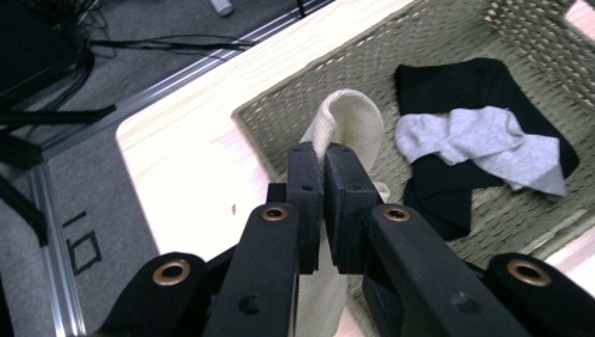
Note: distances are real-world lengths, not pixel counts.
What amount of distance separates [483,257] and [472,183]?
84mm

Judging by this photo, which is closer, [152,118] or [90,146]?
[152,118]

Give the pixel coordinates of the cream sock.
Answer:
(348, 121)

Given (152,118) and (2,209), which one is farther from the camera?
(2,209)

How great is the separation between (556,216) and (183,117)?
48.1cm

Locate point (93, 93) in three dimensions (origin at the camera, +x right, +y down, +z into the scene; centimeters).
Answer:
(-90.0, -33.2, 133.2)

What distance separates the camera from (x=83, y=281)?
1.050 meters

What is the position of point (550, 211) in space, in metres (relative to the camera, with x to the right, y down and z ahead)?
(0.288, 0.048, 0.343)

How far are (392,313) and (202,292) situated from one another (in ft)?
0.140

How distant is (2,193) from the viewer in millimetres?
1050

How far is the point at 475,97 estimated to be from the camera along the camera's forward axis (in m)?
0.391

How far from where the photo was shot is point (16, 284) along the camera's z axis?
1077mm

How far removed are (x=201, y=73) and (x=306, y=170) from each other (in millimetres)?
1321

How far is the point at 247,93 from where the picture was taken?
460 millimetres

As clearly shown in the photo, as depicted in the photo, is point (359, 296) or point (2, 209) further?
point (2, 209)

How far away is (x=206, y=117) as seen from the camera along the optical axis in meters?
0.456

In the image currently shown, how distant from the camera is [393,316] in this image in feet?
0.227

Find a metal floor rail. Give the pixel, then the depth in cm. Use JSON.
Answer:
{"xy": [62, 270], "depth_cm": 107.2}

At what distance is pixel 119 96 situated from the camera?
1.306m
